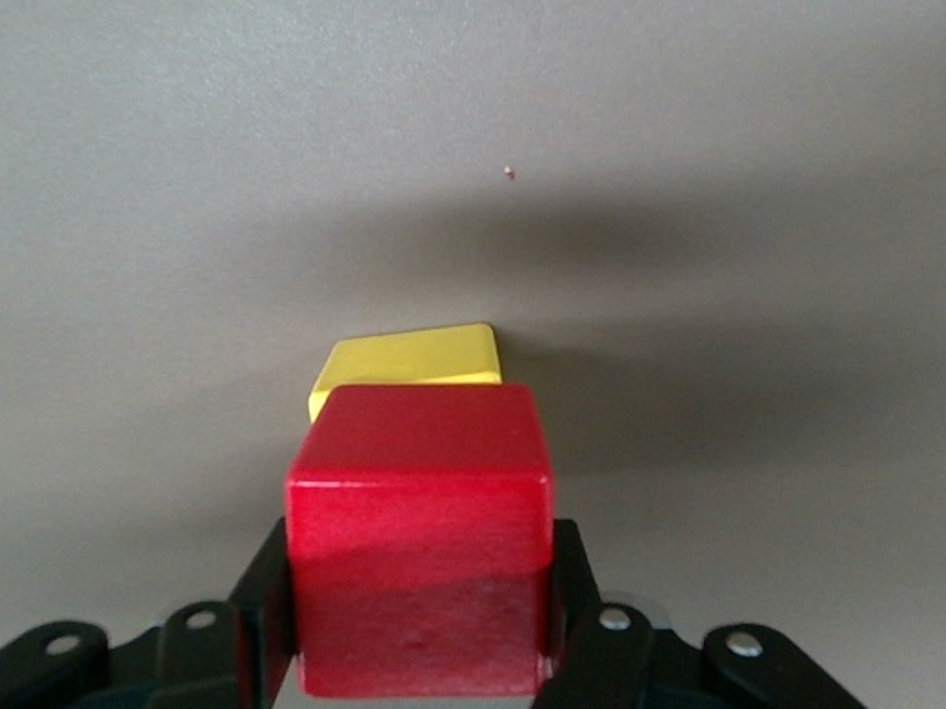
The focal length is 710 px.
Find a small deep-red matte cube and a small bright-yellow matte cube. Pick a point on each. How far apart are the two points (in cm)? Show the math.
Small deep-red matte cube: at (419, 537), depth ≈ 13.3 cm
Small bright-yellow matte cube: at (412, 360), depth ≈ 19.7 cm
Difference in the image plane ≈ 2.8 cm
Depth difference = 19.7 - 13.3 = 6.4 cm
Distance = √(difference in the image plane² + depth difference²) = √(2.8² + 6.4²) = 7.0 cm
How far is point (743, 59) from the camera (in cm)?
20.5
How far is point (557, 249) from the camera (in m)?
0.22
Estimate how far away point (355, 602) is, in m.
0.14
